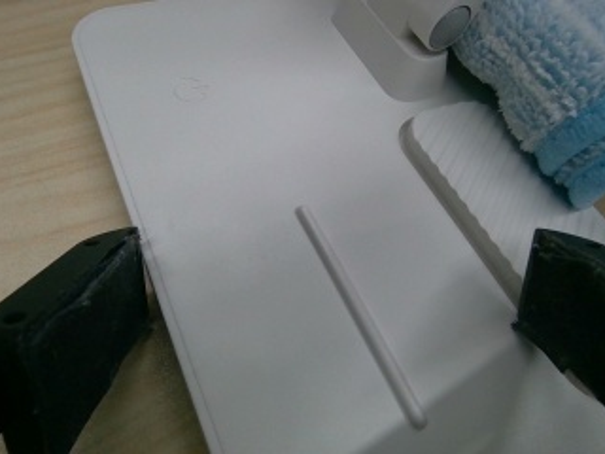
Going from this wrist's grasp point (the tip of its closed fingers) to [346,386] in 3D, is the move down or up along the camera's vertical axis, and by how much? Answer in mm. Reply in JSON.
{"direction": "down", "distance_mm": 23}

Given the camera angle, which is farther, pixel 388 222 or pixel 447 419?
pixel 388 222

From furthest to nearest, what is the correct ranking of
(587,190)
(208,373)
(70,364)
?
(587,190) → (208,373) → (70,364)

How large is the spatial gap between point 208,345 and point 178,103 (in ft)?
0.230

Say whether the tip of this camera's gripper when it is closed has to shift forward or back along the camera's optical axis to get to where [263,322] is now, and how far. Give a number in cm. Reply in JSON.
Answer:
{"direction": "back", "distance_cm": 2.2}

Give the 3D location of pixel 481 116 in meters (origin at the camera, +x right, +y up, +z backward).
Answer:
(0.058, 0.036, -0.133)

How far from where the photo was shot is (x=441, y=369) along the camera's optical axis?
83mm

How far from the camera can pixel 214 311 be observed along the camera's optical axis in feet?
0.296

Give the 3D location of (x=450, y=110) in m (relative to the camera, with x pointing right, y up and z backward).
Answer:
(0.047, 0.037, -0.132)

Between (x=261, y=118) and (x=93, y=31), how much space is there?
6.0 centimetres

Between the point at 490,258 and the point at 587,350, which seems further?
the point at 490,258

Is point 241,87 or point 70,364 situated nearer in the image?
point 70,364

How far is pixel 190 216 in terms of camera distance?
10.1 centimetres

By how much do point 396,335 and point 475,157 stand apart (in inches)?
2.60

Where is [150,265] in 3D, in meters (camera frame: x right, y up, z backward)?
(-0.032, -0.008, -0.086)

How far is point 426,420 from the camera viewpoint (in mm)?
78

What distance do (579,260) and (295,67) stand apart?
99 mm

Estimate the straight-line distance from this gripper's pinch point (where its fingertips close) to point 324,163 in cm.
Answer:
2.5

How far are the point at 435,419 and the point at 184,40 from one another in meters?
0.126

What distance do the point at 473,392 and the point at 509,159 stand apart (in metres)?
0.075

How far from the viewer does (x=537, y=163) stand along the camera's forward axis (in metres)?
0.125

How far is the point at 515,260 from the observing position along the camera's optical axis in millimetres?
100

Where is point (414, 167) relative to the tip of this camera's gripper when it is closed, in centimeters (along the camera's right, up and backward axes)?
(2.5, 2.5, -0.8)

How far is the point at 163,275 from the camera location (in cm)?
8.6

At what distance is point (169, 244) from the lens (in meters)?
0.093

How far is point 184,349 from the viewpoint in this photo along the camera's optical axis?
85 millimetres

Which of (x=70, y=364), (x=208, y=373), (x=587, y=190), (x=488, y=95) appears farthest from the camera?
(x=488, y=95)
